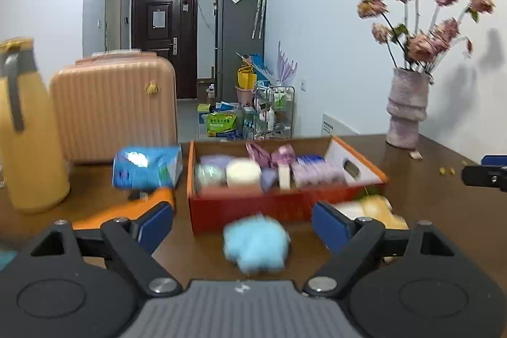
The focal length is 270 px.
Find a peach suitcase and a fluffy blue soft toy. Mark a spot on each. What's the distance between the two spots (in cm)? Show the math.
Peach suitcase: at (113, 101), depth ~ 53.8 cm
Fluffy blue soft toy: at (256, 241), depth ~ 32.9 cm
Gap in the image plane ~ 36.3 cm
Depth gap = 53.8 - 32.9 = 20.9 cm
Straight-line distance = sqrt(gap in the image plane**2 + depth gap**2) = sqrt(36.3**2 + 20.9**2) = 41.9 cm
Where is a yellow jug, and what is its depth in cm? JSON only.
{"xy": [22, 111], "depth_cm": 33.3}
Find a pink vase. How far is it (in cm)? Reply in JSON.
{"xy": [410, 86], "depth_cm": 66.7}
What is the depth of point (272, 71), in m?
2.790
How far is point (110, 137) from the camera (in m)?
0.563
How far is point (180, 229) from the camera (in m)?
0.394
